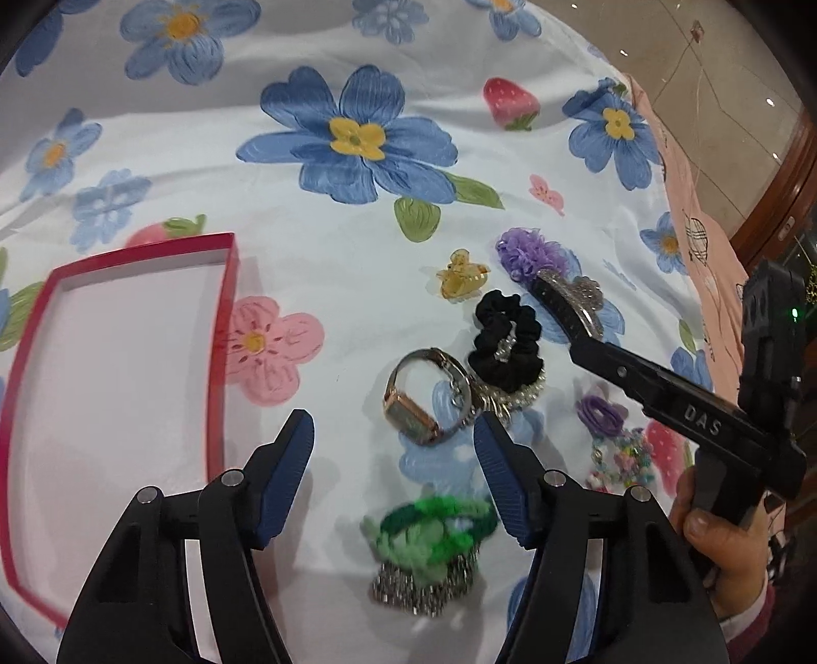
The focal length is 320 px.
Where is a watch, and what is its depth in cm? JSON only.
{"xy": [401, 409], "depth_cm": 17.9}
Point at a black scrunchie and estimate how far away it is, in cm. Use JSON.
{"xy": [498, 310], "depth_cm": 24.0}
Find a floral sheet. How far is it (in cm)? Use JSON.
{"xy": [361, 141], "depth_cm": 34.4}
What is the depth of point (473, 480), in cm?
17.9
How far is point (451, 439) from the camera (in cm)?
19.1
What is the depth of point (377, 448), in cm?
17.8
